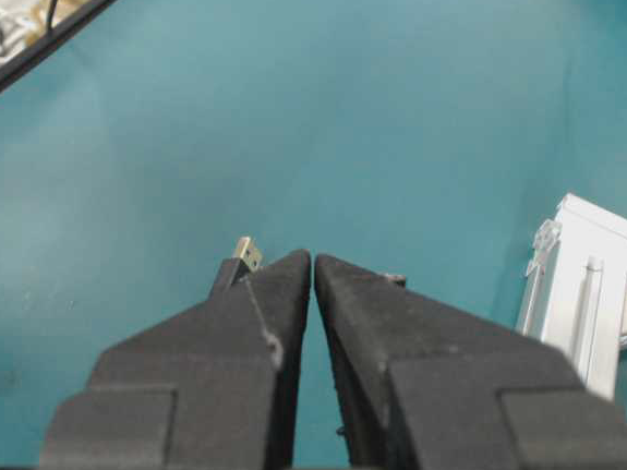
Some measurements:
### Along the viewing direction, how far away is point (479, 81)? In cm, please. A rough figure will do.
approx. 39 cm

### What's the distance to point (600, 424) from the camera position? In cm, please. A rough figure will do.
approx. 8 cm

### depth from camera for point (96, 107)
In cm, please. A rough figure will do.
approx. 32 cm

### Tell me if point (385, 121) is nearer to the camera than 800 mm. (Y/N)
Y

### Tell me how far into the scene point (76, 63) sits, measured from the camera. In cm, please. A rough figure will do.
approx. 33 cm

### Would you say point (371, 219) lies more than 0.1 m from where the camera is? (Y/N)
Y

